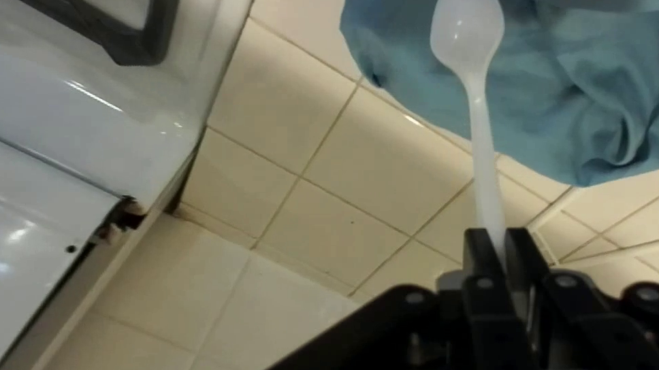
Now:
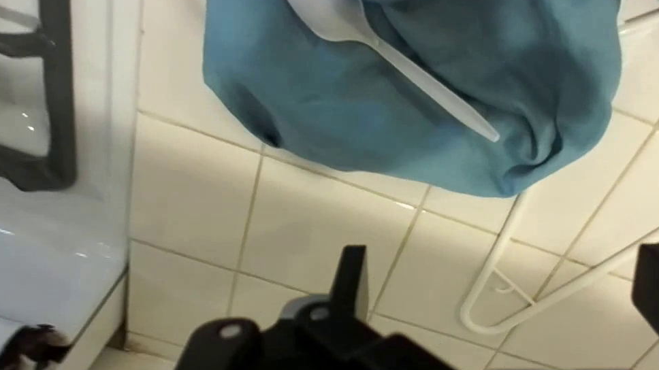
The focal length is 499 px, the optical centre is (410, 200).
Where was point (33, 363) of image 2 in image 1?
[119, 230]
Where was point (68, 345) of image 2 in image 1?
[143, 215]
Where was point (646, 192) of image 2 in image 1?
out of view
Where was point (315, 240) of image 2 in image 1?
[382, 168]
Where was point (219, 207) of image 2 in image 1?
[300, 119]
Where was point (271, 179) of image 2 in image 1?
[359, 108]
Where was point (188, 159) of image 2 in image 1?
[284, 70]
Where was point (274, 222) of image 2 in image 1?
[349, 144]
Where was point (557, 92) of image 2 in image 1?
out of view
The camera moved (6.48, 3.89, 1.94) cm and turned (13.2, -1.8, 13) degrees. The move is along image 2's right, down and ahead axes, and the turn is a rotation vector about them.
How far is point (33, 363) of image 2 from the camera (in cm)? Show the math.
Match in image 1: (119, 230)
Lens distortion: small
Corrected for the turn = (119, 230) rotated by (-13.2, 1.8, -13) degrees = (152, 414)
Shift in x = 152 - 33 = 119 px
Pixels from centre = 152 - 410 = -258 px
Depth = (focal length * move right - pixels from centre * move ahead) / shift = (499 * 6.48 - (-258) * 1.94) / 119 = (3233.52 - (-500.52)) / 119 = 3734.04 / 119 = 31.4 cm
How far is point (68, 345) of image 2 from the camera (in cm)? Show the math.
Match in image 1: (143, 215)
Lens distortion: small
Corrected for the turn = (143, 215) rotated by (-13.2, 1.8, -13) degrees = (174, 392)
Shift in x = 174 - 68 = 106 px
Pixels from centre = 174 - 410 = -236 px
Depth = (focal length * move right - pixels from centre * move ahead) / shift = (499 * 6.48 - (-236) * 1.94) / 106 = (3233.52 - (-457.84)) / 106 = 3691.36 / 106 = 34.8 cm
